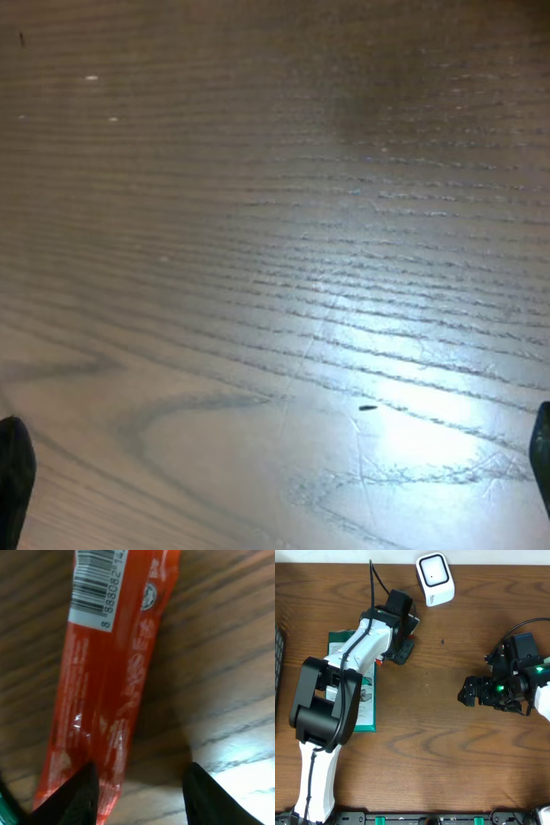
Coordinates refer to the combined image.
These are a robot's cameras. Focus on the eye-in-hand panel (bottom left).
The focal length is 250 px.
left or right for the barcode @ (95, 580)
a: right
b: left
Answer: b
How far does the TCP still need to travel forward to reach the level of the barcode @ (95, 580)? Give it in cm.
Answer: 1.8 cm
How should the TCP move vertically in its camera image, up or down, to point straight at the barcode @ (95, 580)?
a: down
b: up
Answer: b
